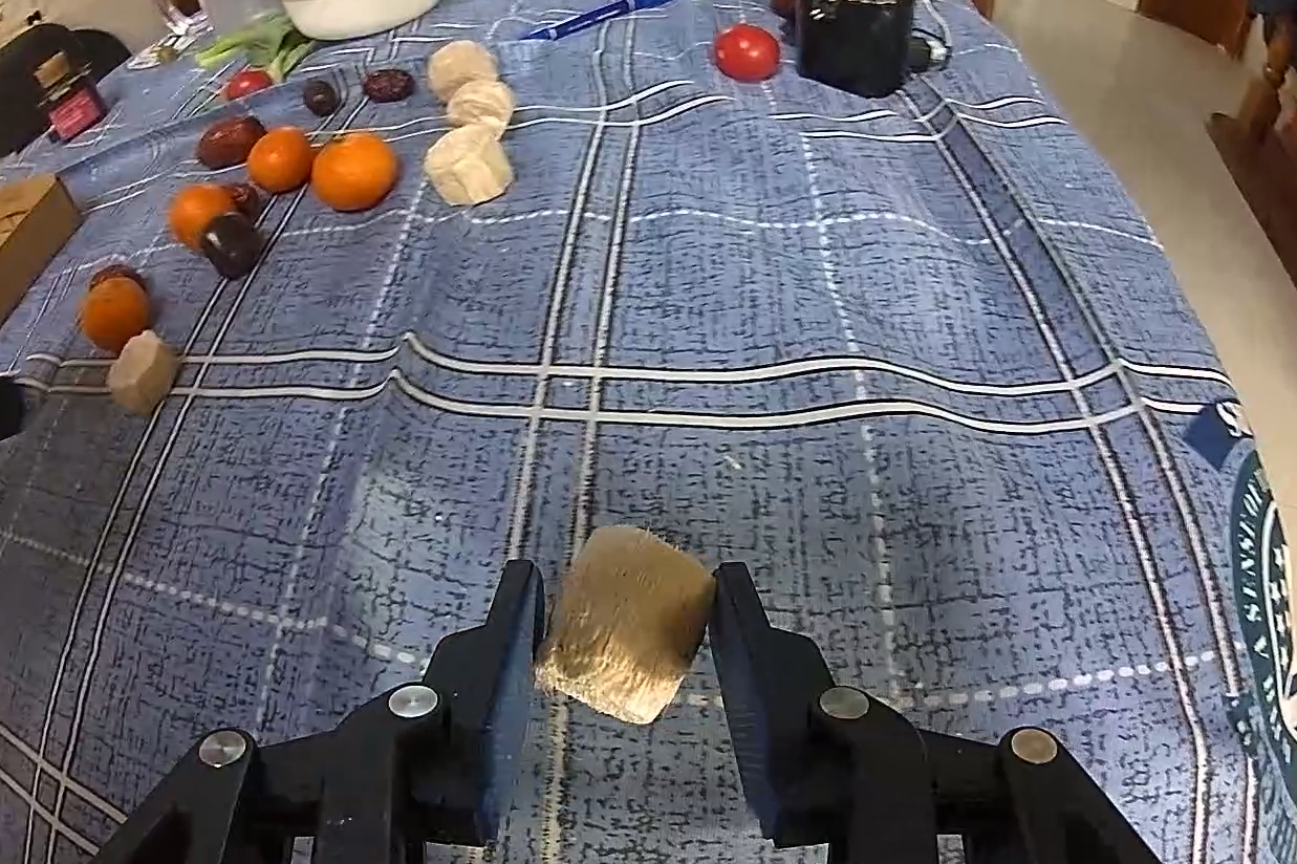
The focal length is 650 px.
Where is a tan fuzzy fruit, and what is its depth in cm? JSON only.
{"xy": [623, 622], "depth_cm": 10.4}
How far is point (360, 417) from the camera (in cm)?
17.8
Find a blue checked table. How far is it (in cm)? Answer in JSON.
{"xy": [840, 276], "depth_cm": 19.6}
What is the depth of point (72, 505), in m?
0.170
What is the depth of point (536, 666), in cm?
10.8
